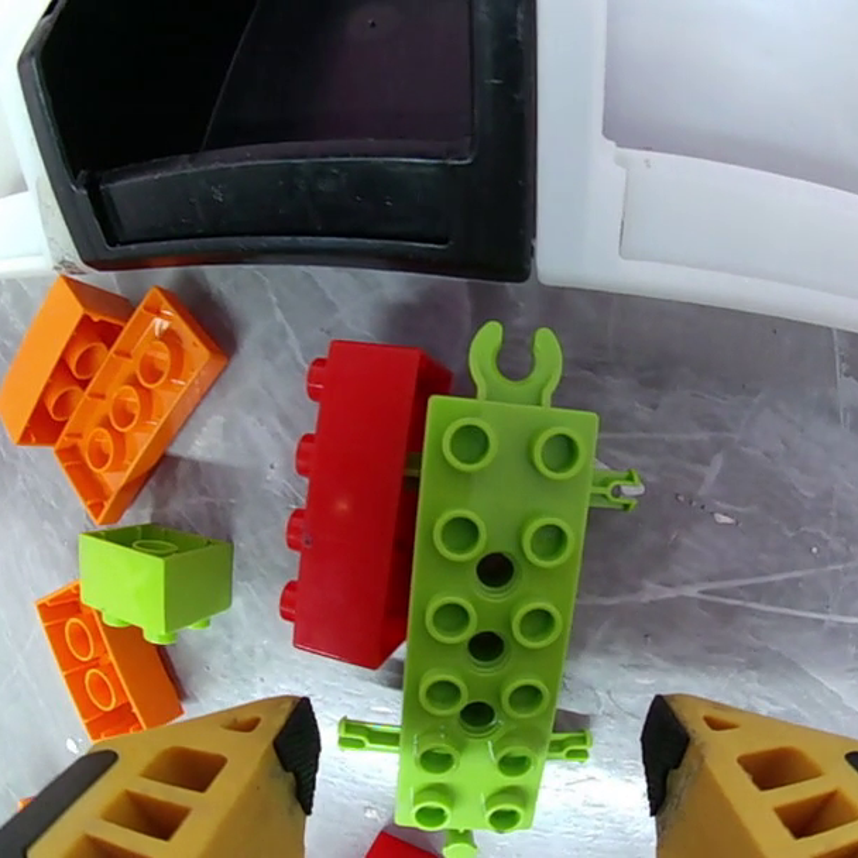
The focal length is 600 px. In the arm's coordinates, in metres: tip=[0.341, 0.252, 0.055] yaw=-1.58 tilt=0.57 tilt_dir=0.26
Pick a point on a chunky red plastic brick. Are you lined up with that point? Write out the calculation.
Chunky red plastic brick: pixel (352, 534)
Where the gripper would land: (501, 695)
Error right in the image ~ -0.029 m
Error up in the image ~ 0.032 m
Image right, in the arm's axes = (cos(yaw), sin(yaw)) = (cos(-1.58), sin(-1.58)) = (-0.009, -1.000)
Image up, in the arm's axes = (-sin(yaw), cos(yaw)) = (1.000, -0.009)
Move = error right * image right + error up * image up = -0.029 * (-0.009, -1.000) + 0.032 * (1.000, -0.009) = (0.032, 0.029) m
New position = tip + move = (0.341, 0.252) + (0.032, 0.029) = (0.373, 0.281) m
Length of the move = sqrt(0.032**2 + 0.029**2) = 0.043 m
Lined up (within 0.02 m)? 0.043 >= 0.02, so no
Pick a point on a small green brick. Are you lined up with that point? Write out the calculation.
Small green brick: pixel (155, 579)
Where the gripper would land: (501, 695)
Error right in the image ~ -0.080 m
Error up in the image ~ 0.018 m
Image right, in the arm's axes = (cos(yaw), sin(yaw)) = (cos(-1.58), sin(-1.58)) = (-0.009, -1.000)
Image up, in the arm's axes = (-sin(yaw), cos(yaw)) = (1.000, -0.009)
Move = error right * image right + error up * image up = -0.080 * (-0.009, -1.000) + 0.018 * (1.000, -0.009) = (0.019, 0.080) m
New position = tip + move = (0.341, 0.252) + (0.019, 0.080) = (0.360, 0.332) m
Length of the move = sqrt(0.019**2 + 0.080**2) = 0.082 m
Lined up (within 0.02 m)? 0.082 >= 0.02, so no
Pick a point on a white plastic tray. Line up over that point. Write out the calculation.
White plastic tray: pixel (810, 162)
Where the gripper would land: (501, 695)
Error right in the image ~ 0.083 m
Error up in the image ~ 0.123 m
Image right, in the arm's axes = (cos(yaw), sin(yaw)) = (cos(-1.58), sin(-1.58)) = (-0.009, -1.000)
Image up, in the arm's axes = (-sin(yaw), cos(yaw)) = (1.000, -0.009)
Move = error right * image right + error up * image up = 0.083 * (-0.009, -1.000) + 0.123 * (1.000, -0.009) = (0.122, -0.084) m
New position = tip + move = (0.341, 0.252) + (0.122, -0.084) = (0.463, 0.168) m
Length of the move = sqrt(0.122**2 + (-0.084)**2) = 0.148 m
Lined up before the move (within 0.02 m)? 0.148 >= 0.02, so no
